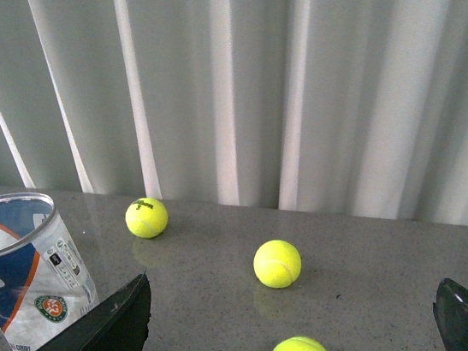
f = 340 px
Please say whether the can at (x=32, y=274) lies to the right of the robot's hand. No
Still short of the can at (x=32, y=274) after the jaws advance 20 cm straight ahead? No
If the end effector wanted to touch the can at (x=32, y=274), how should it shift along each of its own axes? Left 18.4 cm / down 10.4 cm / forward 12.4 cm
